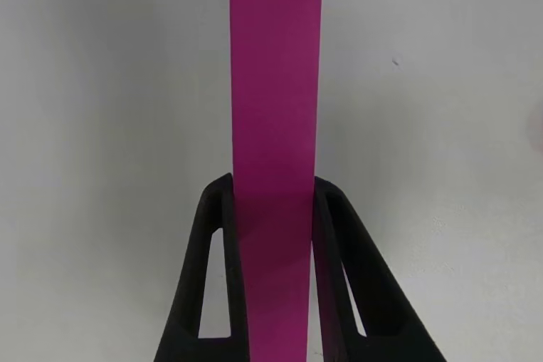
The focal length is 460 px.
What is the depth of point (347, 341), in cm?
8.0
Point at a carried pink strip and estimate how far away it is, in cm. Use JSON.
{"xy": [275, 100], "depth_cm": 11.4}
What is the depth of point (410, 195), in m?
0.159
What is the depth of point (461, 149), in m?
0.154
